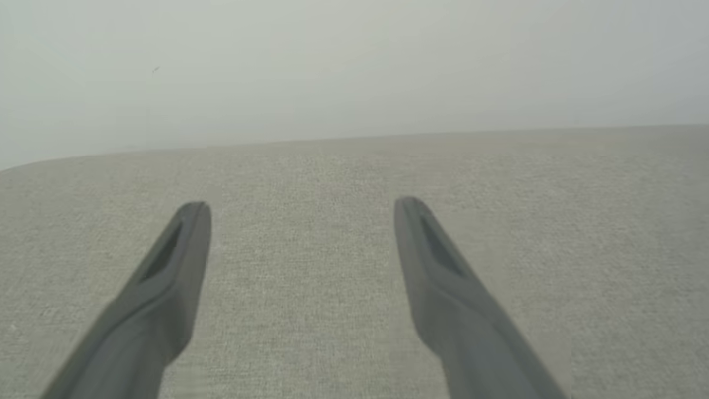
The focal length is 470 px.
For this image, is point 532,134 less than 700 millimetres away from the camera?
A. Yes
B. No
A. Yes

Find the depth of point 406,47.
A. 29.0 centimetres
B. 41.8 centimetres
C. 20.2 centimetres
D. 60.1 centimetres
D. 60.1 centimetres

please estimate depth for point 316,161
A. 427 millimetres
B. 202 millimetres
A. 427 millimetres

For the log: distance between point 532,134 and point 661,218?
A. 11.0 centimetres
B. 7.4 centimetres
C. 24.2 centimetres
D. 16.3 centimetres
D. 16.3 centimetres

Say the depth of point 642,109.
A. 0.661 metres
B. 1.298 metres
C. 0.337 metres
A. 0.661 metres

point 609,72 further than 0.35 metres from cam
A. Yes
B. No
A. Yes

